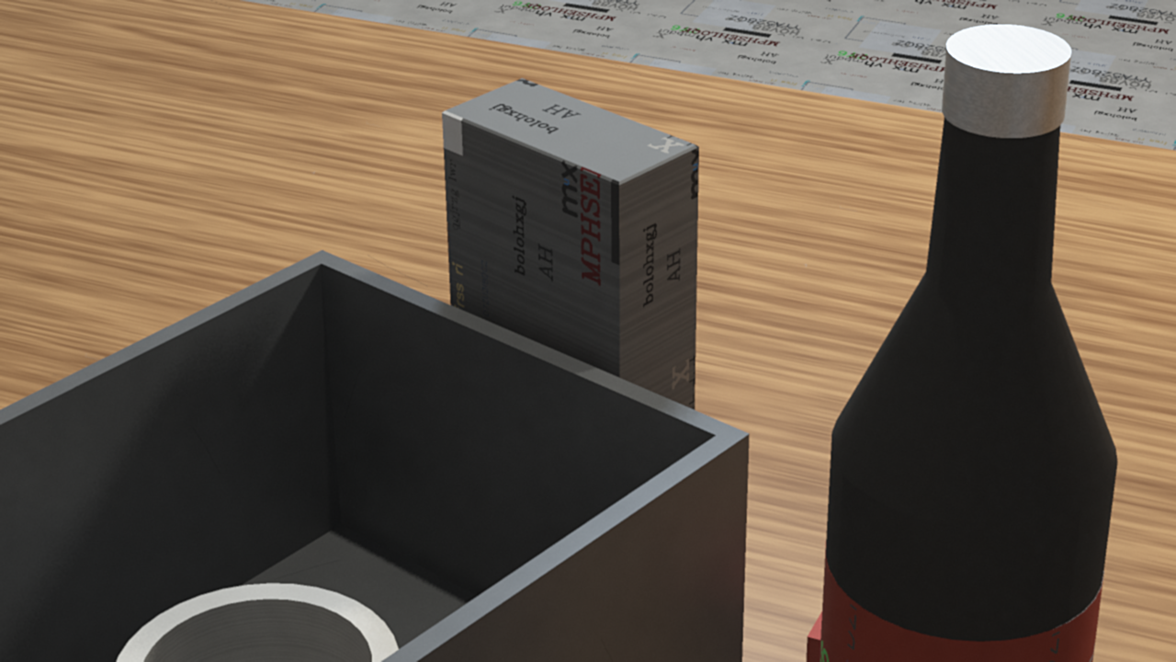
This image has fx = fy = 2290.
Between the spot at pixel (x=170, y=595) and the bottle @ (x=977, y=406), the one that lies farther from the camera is the spot at pixel (x=170, y=595).
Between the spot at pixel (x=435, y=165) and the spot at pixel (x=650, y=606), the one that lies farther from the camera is the spot at pixel (x=435, y=165).
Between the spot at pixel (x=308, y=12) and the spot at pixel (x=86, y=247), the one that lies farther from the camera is the spot at pixel (x=308, y=12).
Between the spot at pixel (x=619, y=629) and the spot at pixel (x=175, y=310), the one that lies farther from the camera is the spot at pixel (x=175, y=310).
